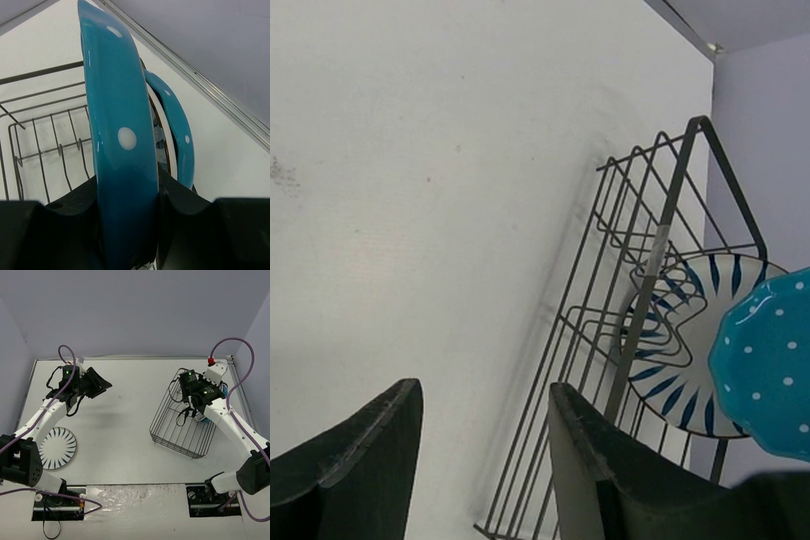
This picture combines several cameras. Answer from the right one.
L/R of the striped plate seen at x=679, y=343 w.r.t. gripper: right
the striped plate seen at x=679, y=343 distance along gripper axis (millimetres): 258
